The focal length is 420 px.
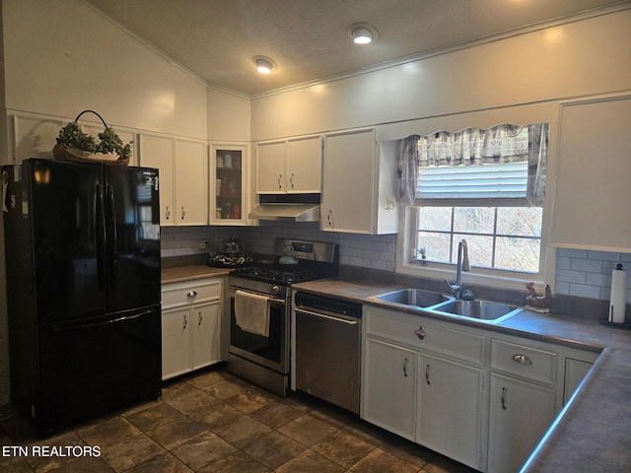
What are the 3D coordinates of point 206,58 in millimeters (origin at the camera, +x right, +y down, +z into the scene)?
(-884, -1445, 3426)

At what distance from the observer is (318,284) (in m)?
3.27

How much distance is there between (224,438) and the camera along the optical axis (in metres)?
2.73

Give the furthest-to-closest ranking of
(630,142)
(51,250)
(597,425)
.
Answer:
(51,250) > (630,142) > (597,425)

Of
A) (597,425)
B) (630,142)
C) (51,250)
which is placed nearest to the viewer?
(597,425)

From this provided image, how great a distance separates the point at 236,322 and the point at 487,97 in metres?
2.59

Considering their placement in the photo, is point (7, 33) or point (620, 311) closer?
point (620, 311)

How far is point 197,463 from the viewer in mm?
2457

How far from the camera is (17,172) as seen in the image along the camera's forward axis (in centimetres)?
265

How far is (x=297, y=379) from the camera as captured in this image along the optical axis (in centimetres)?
325

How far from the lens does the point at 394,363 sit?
8.71 ft

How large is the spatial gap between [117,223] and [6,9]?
58.6 inches

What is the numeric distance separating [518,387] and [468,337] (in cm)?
33

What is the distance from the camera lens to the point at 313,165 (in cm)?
349

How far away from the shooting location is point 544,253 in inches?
103

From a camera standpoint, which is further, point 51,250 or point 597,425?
point 51,250

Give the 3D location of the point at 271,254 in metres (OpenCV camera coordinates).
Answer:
(-0.44, 0.18, 4.27)

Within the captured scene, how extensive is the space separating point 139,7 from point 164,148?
1.06 meters

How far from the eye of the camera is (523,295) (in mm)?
2676

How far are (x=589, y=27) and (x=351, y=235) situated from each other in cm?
209

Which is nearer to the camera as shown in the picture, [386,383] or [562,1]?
[562,1]

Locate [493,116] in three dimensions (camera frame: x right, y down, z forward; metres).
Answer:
(1.08, -0.72, 2.55)

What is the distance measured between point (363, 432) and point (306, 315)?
34.4 inches
